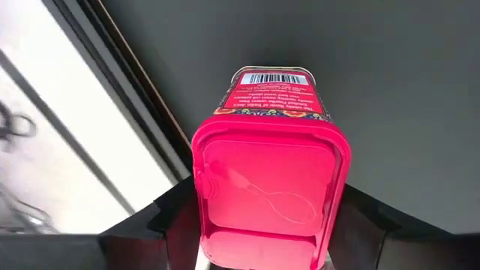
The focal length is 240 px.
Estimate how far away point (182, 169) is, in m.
0.172
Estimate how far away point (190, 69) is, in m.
0.155
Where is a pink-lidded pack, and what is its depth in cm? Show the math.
Location: (271, 148)
Opposite edges: (193, 168), (348, 168)
Size in the image = 348 - 193 = 155 px
Physical size ~ 4.6 cm
Depth = focal length * physical size / size in the image = 240 * 4.6 / 155 = 7.1 cm
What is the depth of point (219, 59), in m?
0.150
